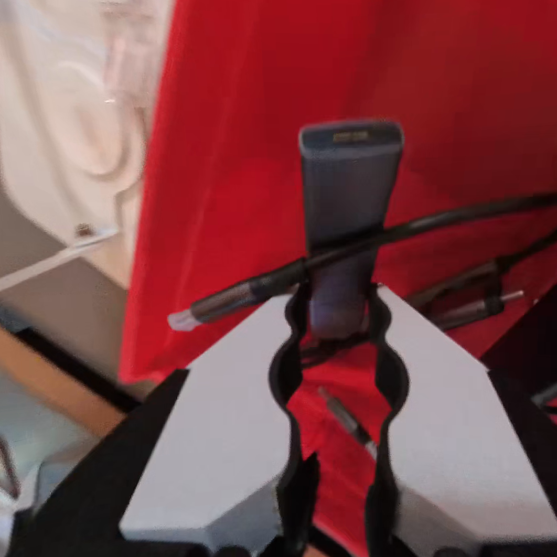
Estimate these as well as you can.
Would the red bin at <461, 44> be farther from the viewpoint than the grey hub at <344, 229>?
yes

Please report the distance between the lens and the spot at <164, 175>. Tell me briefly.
Close to 15 cm.

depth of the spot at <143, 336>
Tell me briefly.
Roughly 20 cm.

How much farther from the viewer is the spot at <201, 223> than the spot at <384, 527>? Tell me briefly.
Close to 4 cm.

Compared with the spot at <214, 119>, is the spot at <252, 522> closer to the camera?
yes

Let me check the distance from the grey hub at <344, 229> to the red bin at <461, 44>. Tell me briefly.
I get 11 cm.

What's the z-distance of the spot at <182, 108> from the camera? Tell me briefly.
I'd say 14 cm.

